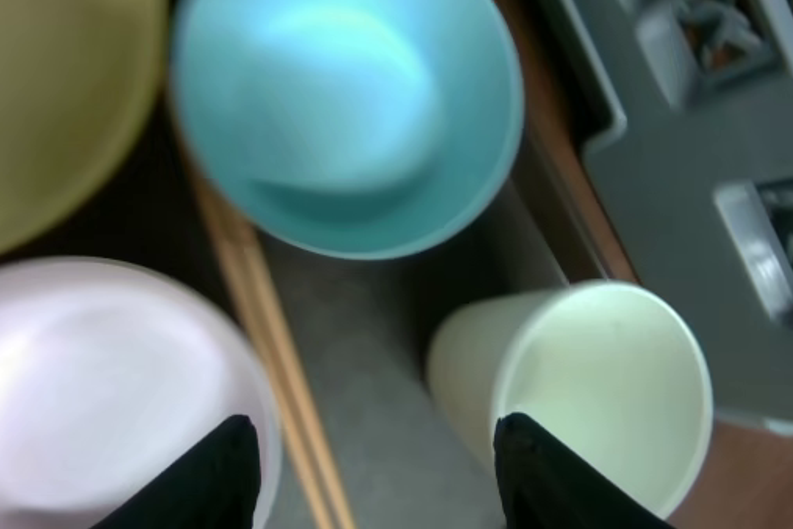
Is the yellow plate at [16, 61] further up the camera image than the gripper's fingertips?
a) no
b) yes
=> b
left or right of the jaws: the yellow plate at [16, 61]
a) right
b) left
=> b
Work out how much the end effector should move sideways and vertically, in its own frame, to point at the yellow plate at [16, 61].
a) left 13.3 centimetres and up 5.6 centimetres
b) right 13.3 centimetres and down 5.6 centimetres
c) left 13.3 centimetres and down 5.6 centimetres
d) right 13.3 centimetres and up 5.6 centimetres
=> a
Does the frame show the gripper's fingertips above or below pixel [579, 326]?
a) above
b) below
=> b
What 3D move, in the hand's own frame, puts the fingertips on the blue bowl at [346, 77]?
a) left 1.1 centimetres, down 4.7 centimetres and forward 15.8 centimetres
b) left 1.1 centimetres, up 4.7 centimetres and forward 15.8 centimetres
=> b
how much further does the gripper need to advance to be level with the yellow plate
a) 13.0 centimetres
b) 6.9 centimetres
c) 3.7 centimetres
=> a
